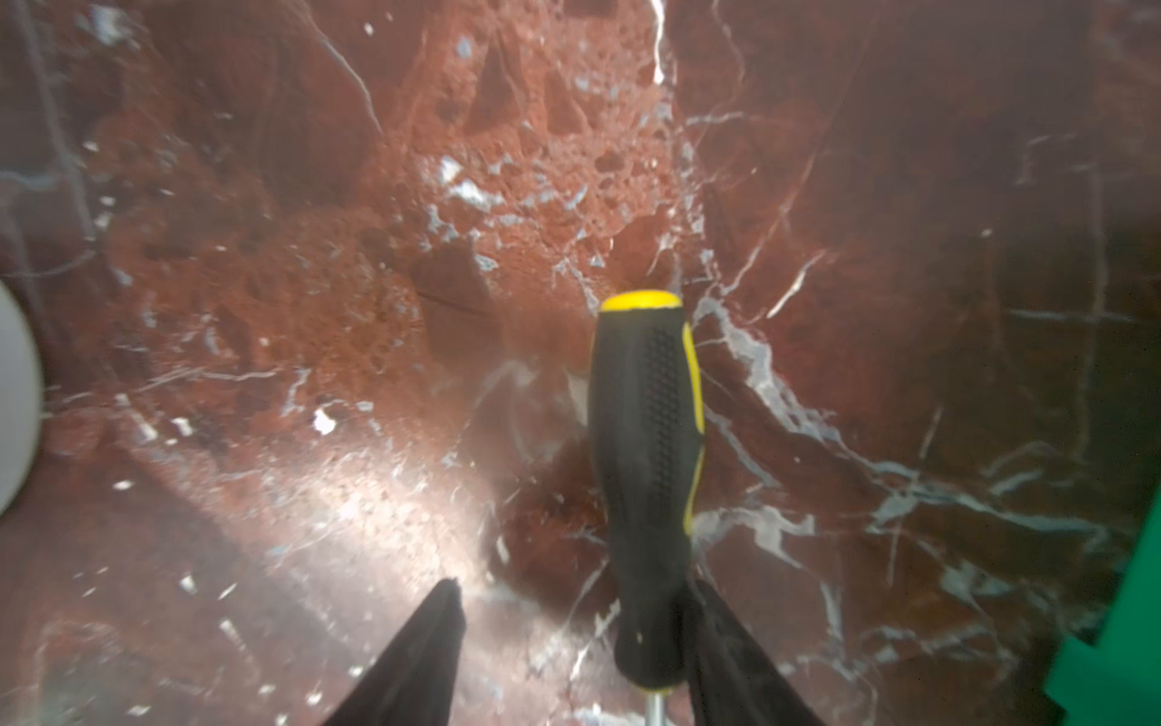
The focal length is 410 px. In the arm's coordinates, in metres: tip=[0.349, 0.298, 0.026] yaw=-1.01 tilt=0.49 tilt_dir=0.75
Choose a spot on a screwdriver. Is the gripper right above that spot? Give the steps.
Screwdriver: pixel (648, 452)
Where the gripper would land: (566, 569)
Offset right in the image ≈ 0.019 m
Offset up in the image ≈ 0.034 m
Image right, in the arm's axes = (cos(yaw), sin(yaw)) = (cos(-1.01), sin(-1.01)) = (0.532, -0.847)
Image up, in the arm's axes = (-sin(yaw), cos(yaw)) = (0.847, 0.532)
Move = offset right * image right + offset up * image up = 0.019 * (0.532, -0.847) + 0.034 * (0.847, 0.532) = (0.039, 0.002) m
New position = tip + move = (0.349, 0.298) + (0.039, 0.002) = (0.388, 0.300) m
Length of the move = sqrt(0.039^2 + 0.002^2) = 0.039 m
Lined up (within 0.02 m)? 0.039 >= 0.02, so no
